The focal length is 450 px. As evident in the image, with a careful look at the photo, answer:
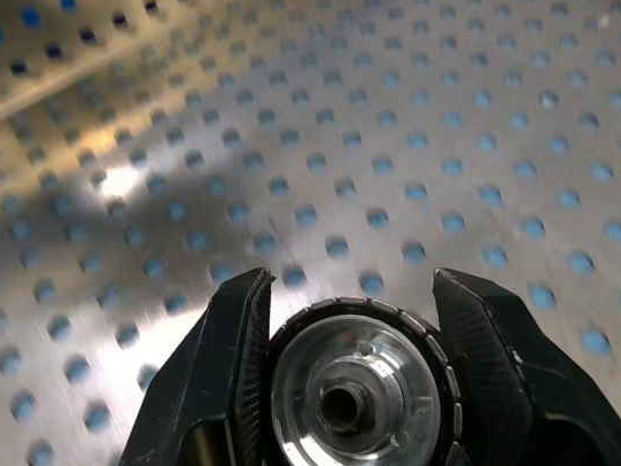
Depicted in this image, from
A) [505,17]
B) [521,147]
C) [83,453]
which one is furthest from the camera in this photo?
[505,17]

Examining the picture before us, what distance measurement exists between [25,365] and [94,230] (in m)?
0.049

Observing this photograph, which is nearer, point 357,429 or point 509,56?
point 357,429

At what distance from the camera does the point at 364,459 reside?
0.080 meters

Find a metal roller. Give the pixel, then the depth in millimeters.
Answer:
(355,409), 82 millimeters

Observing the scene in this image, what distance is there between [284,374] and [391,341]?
0.071ft

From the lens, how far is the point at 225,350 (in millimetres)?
69

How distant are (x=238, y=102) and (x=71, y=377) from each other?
11.6cm

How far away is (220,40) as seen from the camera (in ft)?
0.665

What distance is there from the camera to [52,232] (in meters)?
0.158

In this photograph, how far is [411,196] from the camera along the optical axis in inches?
5.99

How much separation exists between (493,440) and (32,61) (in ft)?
0.723

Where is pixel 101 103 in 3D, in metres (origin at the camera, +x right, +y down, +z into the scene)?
(-0.089, -0.055, 0.190)

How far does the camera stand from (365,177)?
15.8 centimetres

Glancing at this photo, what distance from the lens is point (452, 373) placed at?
0.082 m

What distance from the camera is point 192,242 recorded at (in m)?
0.151

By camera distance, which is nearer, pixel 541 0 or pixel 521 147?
pixel 521 147

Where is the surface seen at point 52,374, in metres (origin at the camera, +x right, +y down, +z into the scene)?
(-0.075, 0.041, 0.128)
